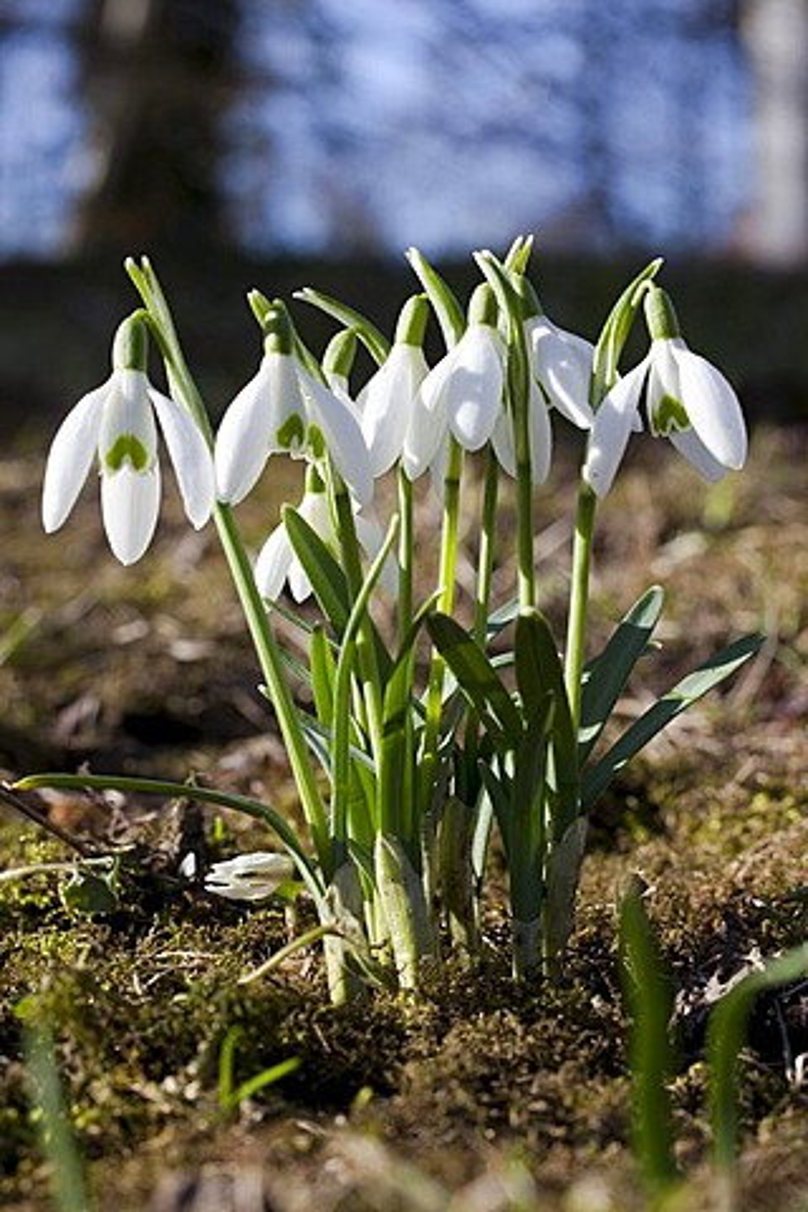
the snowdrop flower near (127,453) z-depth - 37.7 cm
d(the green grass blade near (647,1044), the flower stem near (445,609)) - 10.4 cm
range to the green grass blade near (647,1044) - 32.8 cm
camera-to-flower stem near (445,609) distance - 41.0 cm
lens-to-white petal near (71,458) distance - 37.9 cm
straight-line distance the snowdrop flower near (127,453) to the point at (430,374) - 4.9 cm
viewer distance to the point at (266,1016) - 37.9 cm
